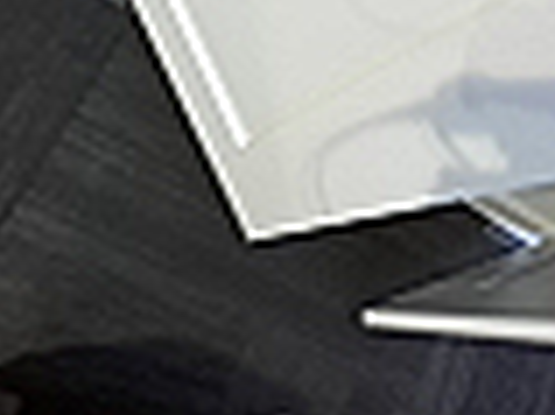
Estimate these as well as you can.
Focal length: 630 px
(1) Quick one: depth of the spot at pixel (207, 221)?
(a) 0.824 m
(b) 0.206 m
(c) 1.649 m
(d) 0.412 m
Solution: (a) 0.824 m
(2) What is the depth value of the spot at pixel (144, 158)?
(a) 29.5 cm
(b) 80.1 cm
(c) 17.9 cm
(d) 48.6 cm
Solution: (b) 80.1 cm
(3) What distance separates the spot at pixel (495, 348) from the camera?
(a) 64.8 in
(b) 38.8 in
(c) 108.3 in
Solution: (b) 38.8 in
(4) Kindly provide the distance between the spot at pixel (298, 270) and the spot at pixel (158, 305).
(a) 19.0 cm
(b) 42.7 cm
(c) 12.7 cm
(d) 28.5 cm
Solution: (a) 19.0 cm
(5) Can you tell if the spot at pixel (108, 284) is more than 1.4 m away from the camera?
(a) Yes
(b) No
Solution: (b) No
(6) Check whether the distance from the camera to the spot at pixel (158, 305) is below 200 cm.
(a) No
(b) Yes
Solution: (b) Yes
